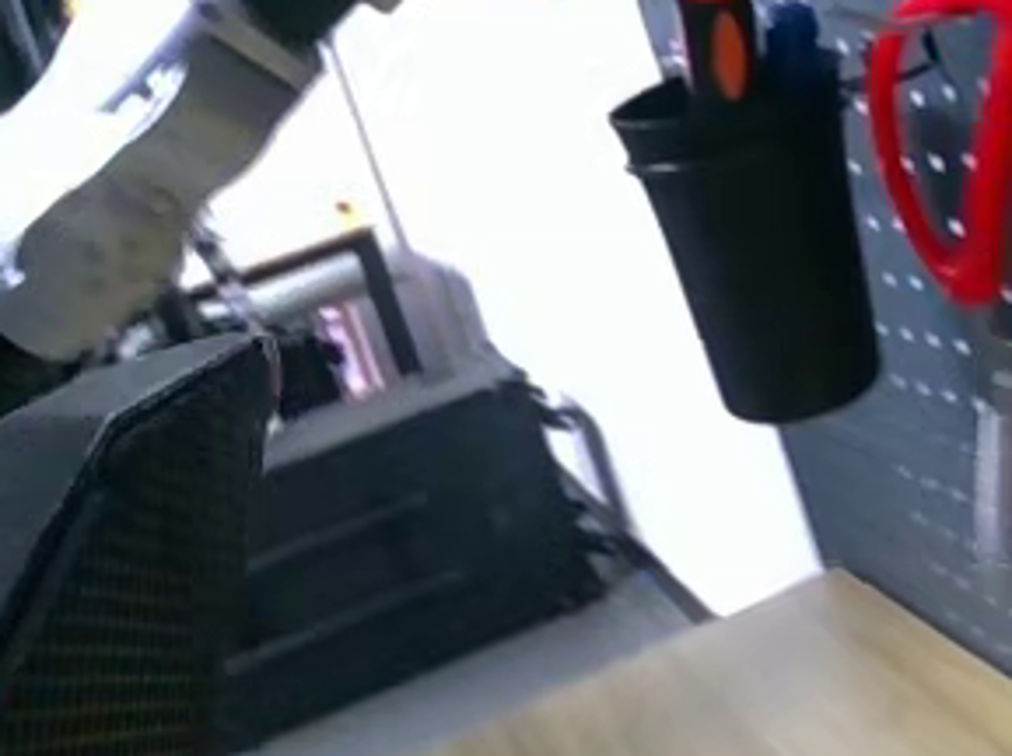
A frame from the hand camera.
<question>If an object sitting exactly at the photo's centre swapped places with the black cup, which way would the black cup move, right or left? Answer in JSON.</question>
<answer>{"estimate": "left"}</answer>
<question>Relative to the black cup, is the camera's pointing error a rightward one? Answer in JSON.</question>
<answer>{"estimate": "no"}</answer>
